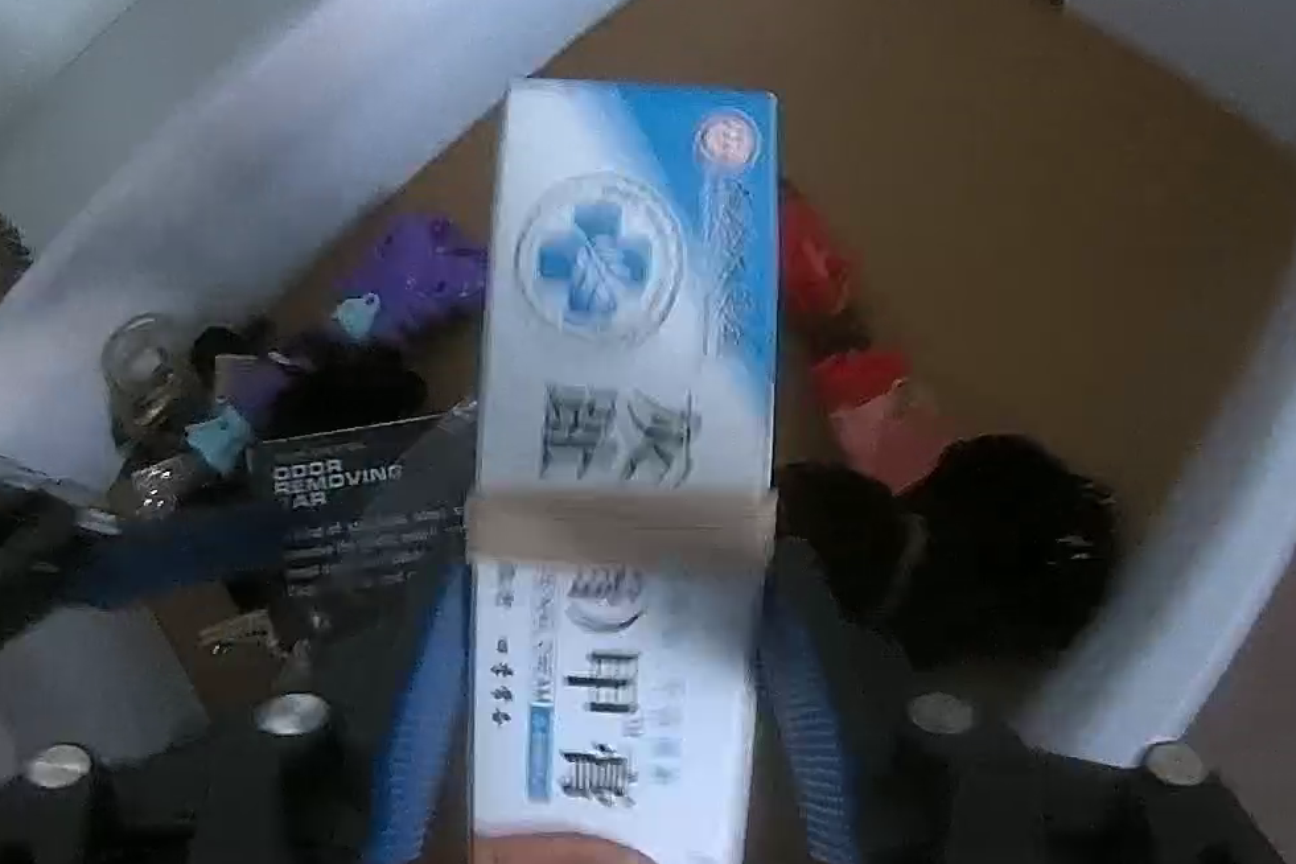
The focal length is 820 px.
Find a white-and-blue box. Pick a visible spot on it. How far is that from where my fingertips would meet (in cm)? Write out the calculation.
Where the fingertips would meet: pixel (617, 575), depth ≈ 12.9 cm
White-and-blue box: pixel (621, 502), depth ≈ 10.8 cm
Ahead = object depth - fingertip depth = 10.8 - 12.9 = -2.1 cm
Right of the fingertips ≈ 0.0 cm
Down from the fingertips ≈ -1.6 cm
Straight-line distance = √(ahead² + right² + down²) = √((-2.1)² + 0.0² + (-1.6)²) = 2.6 cm
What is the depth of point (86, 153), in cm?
131.3
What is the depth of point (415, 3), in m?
0.264
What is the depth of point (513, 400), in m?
0.110
